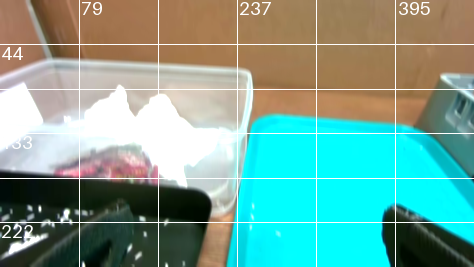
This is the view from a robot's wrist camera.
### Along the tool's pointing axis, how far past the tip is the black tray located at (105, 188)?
14.4 centimetres ahead.

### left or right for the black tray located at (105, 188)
Left.

